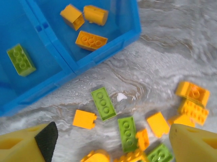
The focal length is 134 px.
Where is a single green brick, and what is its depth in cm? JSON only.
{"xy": [20, 60], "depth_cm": 28.7}
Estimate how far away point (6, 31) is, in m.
0.320
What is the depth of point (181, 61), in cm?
30.0
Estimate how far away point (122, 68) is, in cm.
30.0
